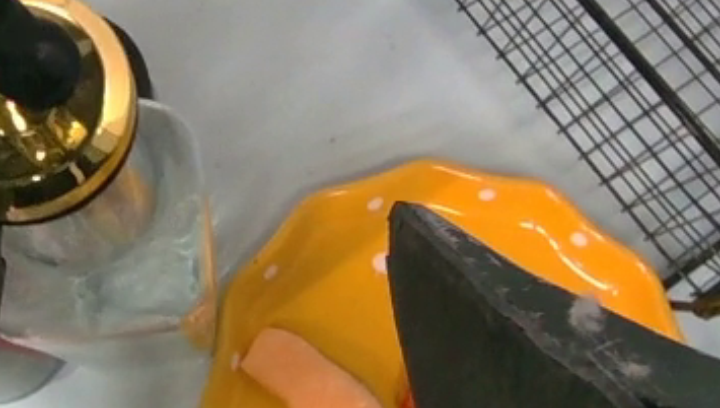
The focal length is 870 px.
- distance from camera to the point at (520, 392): 96mm.
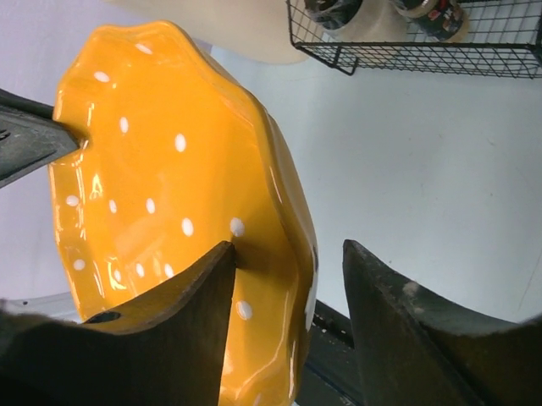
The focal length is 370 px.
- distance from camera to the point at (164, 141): 166mm.
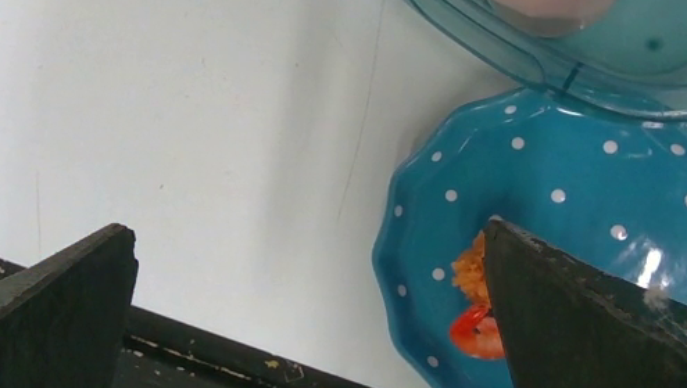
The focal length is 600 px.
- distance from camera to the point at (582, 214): 337mm.
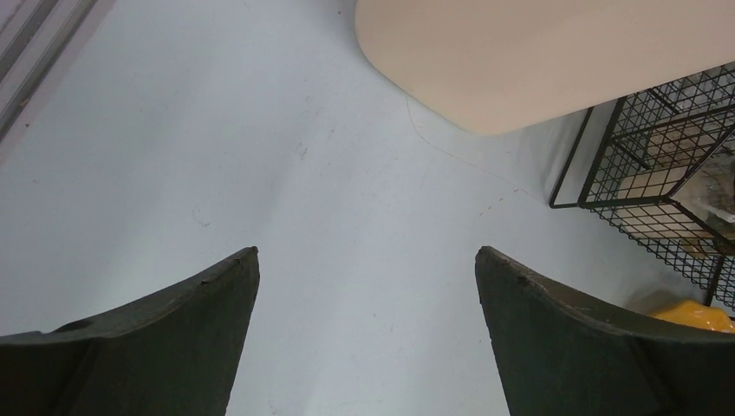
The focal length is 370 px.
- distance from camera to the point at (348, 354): 305mm.
